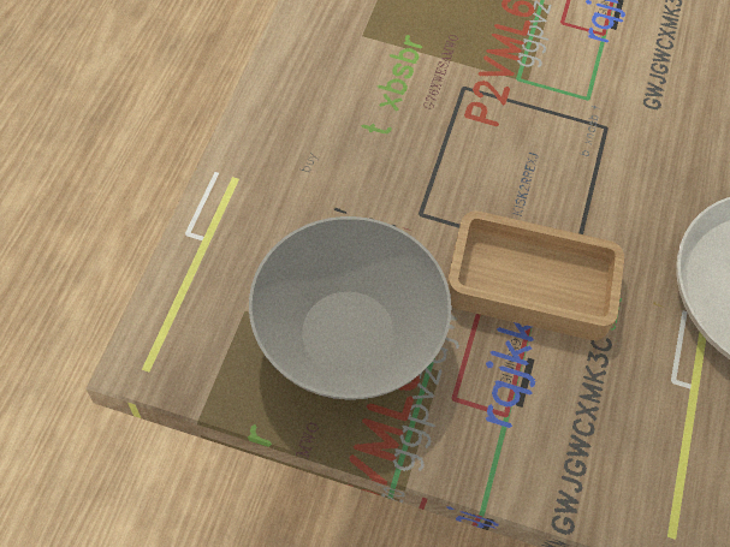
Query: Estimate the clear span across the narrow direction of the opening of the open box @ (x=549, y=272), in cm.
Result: 5.4
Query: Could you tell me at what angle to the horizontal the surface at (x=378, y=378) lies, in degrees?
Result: 47
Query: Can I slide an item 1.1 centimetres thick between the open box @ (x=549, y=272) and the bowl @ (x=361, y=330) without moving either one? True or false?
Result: true
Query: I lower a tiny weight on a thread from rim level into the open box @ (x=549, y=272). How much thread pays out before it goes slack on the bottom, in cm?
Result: 1.7
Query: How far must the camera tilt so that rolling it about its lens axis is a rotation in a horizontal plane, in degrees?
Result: 29
